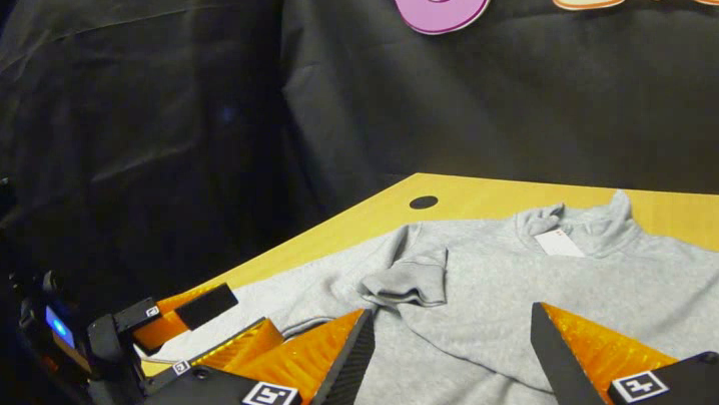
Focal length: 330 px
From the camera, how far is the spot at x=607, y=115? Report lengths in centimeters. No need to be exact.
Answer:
37 cm.
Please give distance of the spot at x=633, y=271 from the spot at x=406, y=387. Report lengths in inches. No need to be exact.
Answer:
10 in.
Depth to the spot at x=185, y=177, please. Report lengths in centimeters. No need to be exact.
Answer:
83 cm.
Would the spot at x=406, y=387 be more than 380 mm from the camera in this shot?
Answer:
No.
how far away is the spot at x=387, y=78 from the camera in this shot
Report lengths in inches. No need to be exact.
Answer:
26 in.
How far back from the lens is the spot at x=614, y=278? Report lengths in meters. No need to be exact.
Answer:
0.24 m.
